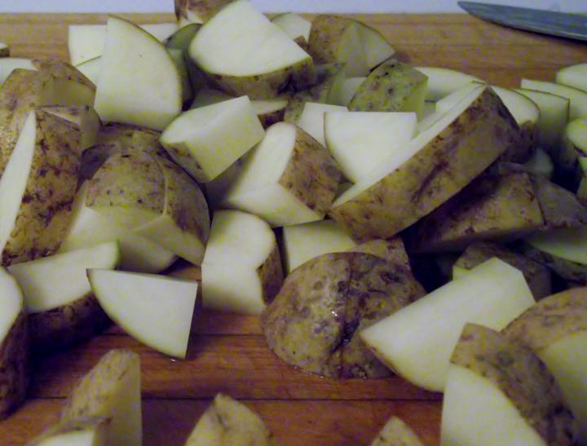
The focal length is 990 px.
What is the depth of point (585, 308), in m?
0.236
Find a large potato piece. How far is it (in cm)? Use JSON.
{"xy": [427, 169], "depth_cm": 27.2}
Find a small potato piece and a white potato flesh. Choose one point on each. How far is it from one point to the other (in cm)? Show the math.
Small potato piece: pixel (336, 312), depth ≈ 26.4 cm
White potato flesh: pixel (445, 322), depth ≈ 25.3 cm
Gap in the image plane ≈ 2.8 cm
Depth gap = 26.4 − 25.3 = 1.1 cm
Total distance = √(gap in the image plane² + depth gap²) = √(2.8² + 1.1²) = 3.0 cm
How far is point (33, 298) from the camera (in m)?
0.267
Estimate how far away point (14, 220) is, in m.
0.274
